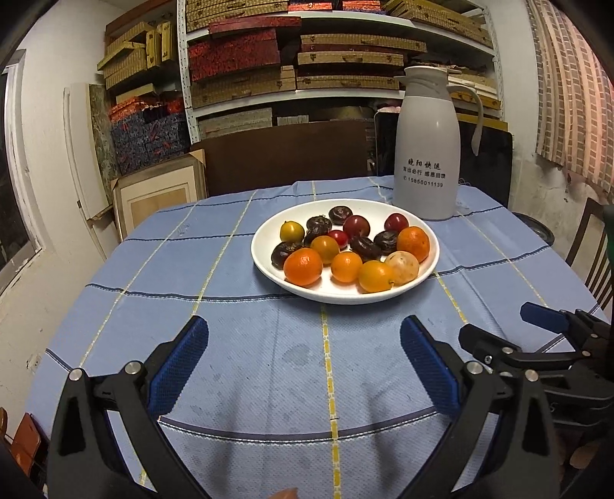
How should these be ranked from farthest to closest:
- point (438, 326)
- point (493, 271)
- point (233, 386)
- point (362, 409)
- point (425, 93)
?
point (425, 93)
point (493, 271)
point (438, 326)
point (233, 386)
point (362, 409)

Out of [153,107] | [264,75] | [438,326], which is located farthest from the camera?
[153,107]

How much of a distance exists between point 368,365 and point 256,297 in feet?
0.507

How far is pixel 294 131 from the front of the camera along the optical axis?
1047 millimetres

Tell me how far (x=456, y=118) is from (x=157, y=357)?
512 mm

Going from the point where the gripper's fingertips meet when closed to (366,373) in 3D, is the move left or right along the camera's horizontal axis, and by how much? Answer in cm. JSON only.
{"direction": "right", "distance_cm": 5.5}

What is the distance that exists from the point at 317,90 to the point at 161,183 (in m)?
0.936

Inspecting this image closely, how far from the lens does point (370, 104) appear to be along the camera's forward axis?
1.077 meters

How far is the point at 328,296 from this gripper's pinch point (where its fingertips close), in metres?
0.091

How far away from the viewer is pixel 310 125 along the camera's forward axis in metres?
1.037

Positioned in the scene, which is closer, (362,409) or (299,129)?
(362,409)

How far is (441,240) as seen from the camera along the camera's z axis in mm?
345

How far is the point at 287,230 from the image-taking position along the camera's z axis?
1.103ft

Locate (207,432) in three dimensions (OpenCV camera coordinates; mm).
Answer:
(-80, 150, 142)

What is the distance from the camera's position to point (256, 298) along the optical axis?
10.96 inches

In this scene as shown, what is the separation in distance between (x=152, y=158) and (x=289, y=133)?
83.1 centimetres

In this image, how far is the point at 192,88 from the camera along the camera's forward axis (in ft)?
2.909

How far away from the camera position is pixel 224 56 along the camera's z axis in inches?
29.79

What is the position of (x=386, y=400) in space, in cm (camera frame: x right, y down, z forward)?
(6.8, 12.1, 15.9)

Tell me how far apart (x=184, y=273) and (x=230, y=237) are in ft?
0.372

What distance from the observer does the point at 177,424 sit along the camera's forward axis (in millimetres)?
145

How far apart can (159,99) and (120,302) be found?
1643 mm

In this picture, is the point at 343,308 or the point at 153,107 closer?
the point at 343,308

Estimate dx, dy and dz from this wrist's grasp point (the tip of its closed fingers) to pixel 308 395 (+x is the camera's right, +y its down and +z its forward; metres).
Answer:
(0.005, 0.085, 0.041)

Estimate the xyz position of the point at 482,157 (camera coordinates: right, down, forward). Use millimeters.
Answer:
(1230, -653, 1178)

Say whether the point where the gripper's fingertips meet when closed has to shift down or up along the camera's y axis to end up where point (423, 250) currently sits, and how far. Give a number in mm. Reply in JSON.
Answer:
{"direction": "up", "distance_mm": 38}

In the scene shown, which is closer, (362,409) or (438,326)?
(362,409)
